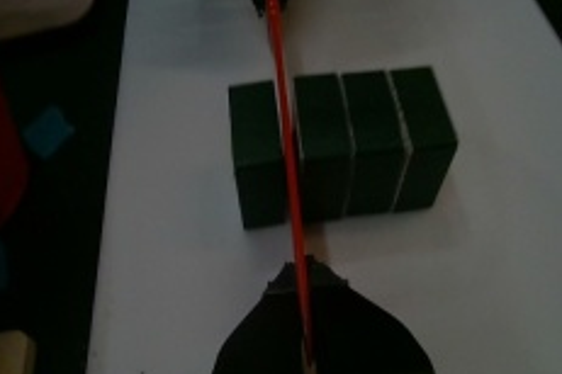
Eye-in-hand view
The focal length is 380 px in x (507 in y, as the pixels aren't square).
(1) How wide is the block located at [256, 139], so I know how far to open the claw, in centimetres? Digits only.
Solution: 1.8
